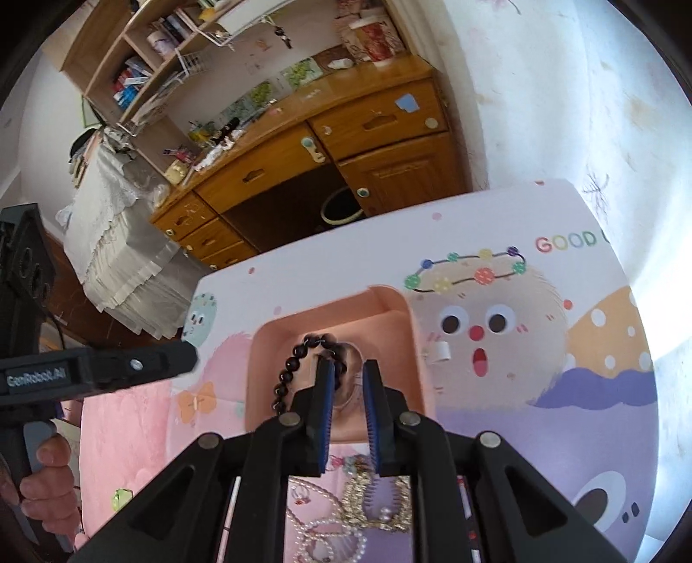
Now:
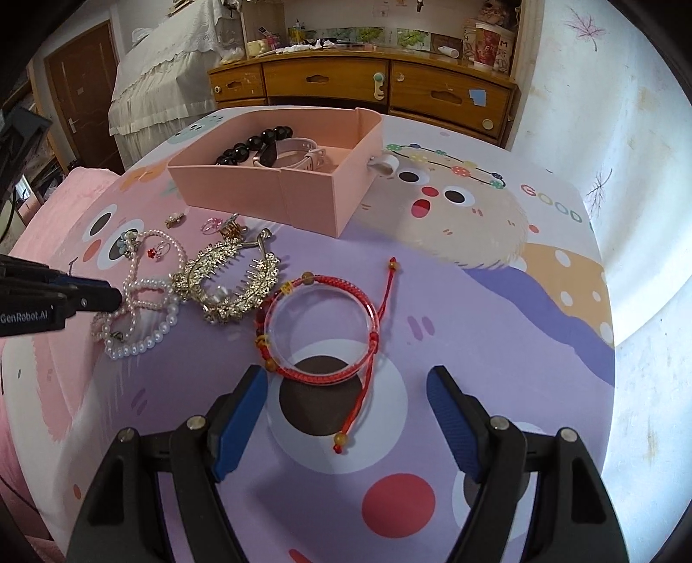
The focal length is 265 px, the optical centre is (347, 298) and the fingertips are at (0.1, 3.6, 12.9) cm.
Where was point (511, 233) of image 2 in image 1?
[555, 331]
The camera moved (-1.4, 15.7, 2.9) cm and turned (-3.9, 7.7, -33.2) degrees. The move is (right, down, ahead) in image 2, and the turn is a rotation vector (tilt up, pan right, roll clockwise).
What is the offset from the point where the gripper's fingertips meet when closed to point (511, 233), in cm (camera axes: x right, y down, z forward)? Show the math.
In image 1: (555, 331)
Lens distortion: too large to triangulate
Depth by eye ≈ 17.7 cm
Right of the camera ≈ 13.1 cm
Down from the camera ≈ -5.1 cm
From the fingertips = (right, down, depth) - fingertips = (13.1, -5.1, 17.7) - (0.1, 3.6, 12.9) = (13.0, -8.7, 4.8) cm
Between the fingers? no
